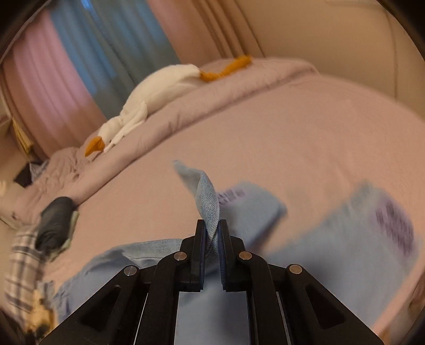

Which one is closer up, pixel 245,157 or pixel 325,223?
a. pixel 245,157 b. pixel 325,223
b
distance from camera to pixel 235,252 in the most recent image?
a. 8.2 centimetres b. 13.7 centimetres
a
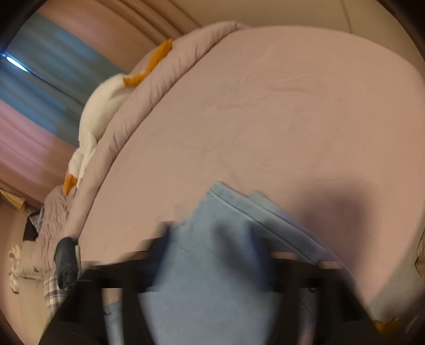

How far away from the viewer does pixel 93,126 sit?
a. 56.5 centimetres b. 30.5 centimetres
a
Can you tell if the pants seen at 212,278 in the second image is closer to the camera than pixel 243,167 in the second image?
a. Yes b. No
a
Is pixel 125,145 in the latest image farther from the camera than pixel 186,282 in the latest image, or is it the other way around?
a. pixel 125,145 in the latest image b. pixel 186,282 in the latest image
a
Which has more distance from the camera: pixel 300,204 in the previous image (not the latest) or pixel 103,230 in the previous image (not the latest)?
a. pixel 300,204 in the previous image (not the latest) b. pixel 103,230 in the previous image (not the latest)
b
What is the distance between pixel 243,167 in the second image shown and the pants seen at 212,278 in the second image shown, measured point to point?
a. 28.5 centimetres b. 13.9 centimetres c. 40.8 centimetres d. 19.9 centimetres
b
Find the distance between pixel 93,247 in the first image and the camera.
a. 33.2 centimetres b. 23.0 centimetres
a
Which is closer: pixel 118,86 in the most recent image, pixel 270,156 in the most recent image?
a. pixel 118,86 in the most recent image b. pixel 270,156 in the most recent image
b
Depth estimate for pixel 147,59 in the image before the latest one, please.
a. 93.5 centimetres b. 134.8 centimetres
a
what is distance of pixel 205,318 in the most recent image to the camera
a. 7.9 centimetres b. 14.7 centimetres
b
